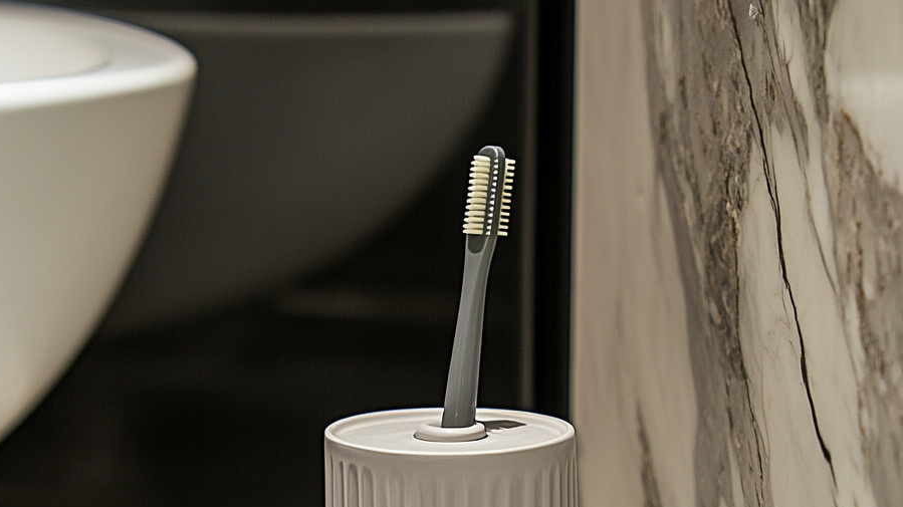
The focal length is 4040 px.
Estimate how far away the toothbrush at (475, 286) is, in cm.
134.2
